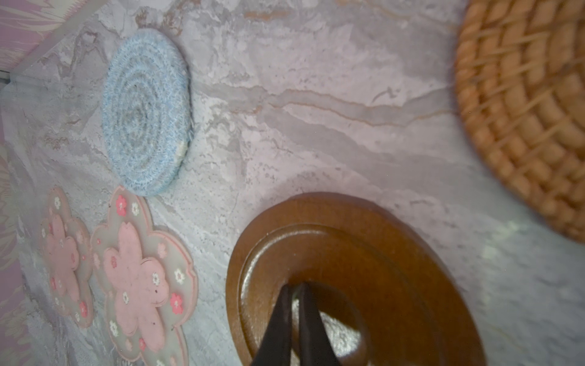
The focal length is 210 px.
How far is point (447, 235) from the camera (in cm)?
7.4
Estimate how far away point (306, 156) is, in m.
0.10
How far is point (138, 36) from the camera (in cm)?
13.8
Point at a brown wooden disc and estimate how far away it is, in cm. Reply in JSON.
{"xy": [326, 239], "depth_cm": 8.4}
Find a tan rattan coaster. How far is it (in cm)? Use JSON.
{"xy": [521, 50], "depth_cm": 5.8}
